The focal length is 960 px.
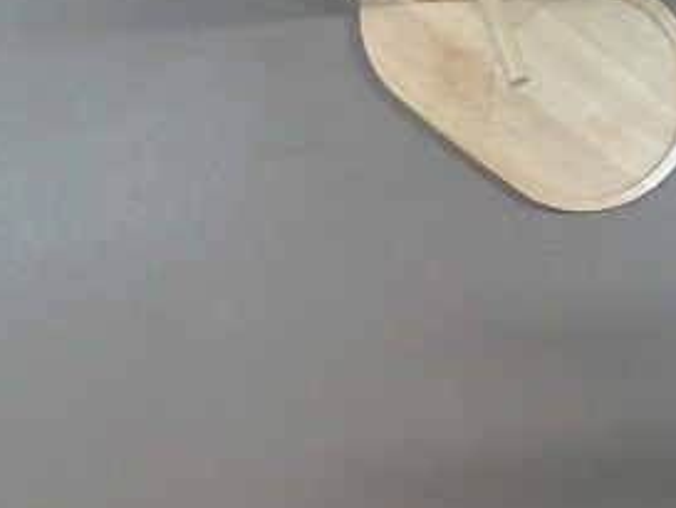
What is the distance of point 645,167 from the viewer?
0.60m

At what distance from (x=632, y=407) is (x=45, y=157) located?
1.313ft

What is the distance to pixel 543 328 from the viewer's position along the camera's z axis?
0.61m

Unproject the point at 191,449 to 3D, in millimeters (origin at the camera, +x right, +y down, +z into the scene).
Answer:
(-94, 125, 603)

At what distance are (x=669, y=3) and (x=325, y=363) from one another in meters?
0.30

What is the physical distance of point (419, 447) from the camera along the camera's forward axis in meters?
0.61

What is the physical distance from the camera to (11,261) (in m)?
0.60

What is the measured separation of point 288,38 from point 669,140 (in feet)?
0.79

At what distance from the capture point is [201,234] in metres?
0.60

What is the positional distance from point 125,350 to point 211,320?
0.191ft

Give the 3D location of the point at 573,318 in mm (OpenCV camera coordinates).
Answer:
(148, 41, 609)

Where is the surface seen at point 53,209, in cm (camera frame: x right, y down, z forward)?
(-17.7, -2.7, 60.0)

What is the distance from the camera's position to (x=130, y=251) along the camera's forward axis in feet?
1.97

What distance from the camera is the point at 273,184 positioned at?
0.60 metres

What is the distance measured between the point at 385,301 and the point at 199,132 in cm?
15.4

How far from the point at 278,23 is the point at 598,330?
27.3 cm

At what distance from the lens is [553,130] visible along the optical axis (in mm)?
600

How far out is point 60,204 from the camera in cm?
60.0
